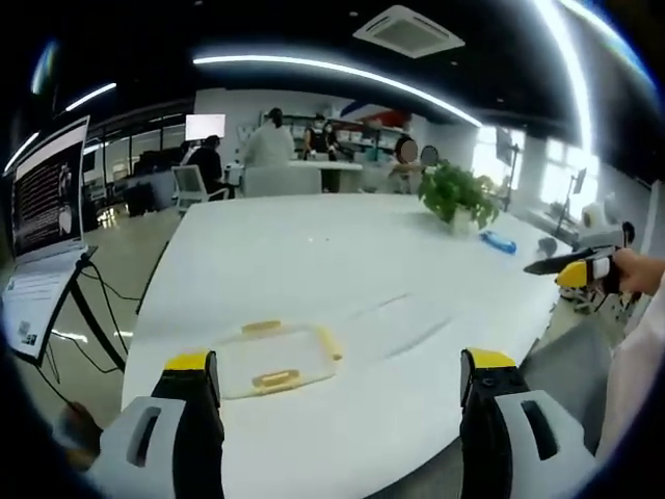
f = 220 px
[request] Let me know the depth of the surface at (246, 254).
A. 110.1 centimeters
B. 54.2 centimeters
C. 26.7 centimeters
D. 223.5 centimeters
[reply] B
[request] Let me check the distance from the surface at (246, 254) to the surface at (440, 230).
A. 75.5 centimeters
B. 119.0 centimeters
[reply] A
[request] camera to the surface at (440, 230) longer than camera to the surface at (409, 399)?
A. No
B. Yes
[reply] B
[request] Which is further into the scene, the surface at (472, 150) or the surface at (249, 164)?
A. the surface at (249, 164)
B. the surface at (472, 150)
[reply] B
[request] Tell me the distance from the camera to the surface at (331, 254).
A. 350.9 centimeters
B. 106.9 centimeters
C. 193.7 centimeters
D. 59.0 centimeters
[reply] D
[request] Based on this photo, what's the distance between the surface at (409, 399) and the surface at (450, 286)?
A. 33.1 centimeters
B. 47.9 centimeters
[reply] A
